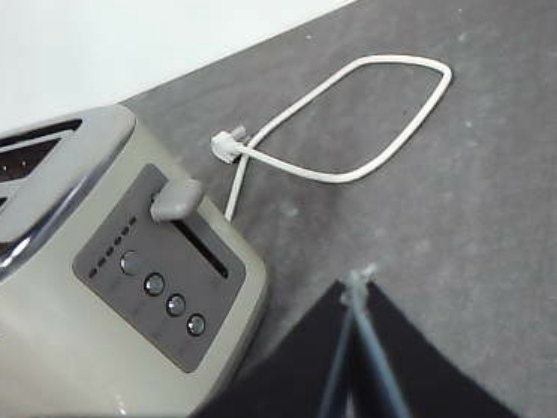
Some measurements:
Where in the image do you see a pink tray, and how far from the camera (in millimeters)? This image doesn't seem to have a pink tray in it.
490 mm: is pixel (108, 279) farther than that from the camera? no
